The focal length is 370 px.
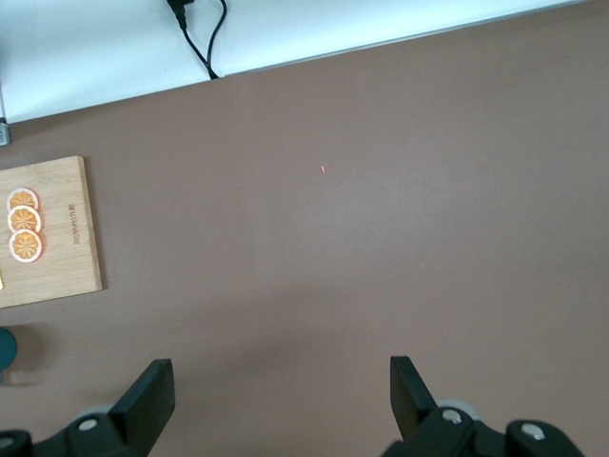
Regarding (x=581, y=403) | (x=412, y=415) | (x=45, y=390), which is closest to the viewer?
(x=412, y=415)

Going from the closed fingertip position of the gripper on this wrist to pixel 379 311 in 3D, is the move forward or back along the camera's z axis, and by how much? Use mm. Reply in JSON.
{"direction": "forward", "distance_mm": 440}

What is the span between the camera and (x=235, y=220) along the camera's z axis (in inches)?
24.62

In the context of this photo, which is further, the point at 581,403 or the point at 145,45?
the point at 145,45

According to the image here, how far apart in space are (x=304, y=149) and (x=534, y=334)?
0.481 m

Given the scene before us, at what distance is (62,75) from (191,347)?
536 mm

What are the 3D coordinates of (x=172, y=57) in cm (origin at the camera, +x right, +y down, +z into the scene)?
(-23.6, -30.4, 64.4)

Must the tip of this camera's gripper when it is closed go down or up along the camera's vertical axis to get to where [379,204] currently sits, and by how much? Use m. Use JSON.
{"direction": "up", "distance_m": 0.103}

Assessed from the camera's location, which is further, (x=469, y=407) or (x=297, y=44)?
(x=297, y=44)

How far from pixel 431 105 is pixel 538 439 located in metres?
0.602

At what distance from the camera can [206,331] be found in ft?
2.034

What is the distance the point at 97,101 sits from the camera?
65.0 centimetres

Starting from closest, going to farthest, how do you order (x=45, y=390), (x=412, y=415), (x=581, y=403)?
(x=412, y=415)
(x=581, y=403)
(x=45, y=390)

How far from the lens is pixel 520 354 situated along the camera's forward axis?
0.587 m

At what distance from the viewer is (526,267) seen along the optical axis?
0.592 m

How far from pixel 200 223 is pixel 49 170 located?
0.925 ft

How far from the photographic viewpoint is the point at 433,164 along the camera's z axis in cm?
60.8

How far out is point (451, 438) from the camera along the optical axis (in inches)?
3.72

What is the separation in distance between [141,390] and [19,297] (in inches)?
26.61

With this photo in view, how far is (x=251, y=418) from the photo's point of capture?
0.609 metres

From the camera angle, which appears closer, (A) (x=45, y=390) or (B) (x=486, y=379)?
(B) (x=486, y=379)

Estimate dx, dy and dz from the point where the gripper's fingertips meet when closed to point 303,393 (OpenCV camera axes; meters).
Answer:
(0.004, 0.210, 0.442)

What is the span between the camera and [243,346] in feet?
2.018

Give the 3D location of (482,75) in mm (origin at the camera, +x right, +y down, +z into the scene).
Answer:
(294, -257, 609)

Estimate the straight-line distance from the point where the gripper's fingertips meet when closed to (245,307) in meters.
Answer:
0.468

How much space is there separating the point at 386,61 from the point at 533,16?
0.252 m

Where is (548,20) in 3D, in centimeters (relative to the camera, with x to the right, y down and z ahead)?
(40.1, -34.8, 60.6)
